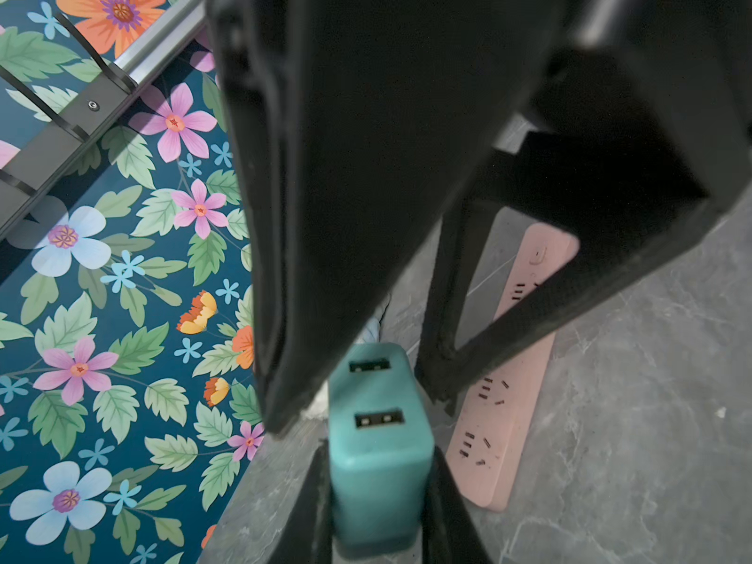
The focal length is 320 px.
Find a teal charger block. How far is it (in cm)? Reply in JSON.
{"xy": [380, 431], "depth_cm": 8.7}
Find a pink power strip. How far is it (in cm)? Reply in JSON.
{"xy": [483, 453], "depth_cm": 22.9}
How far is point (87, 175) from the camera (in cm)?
38.1
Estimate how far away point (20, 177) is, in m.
0.325
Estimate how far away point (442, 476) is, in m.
0.079
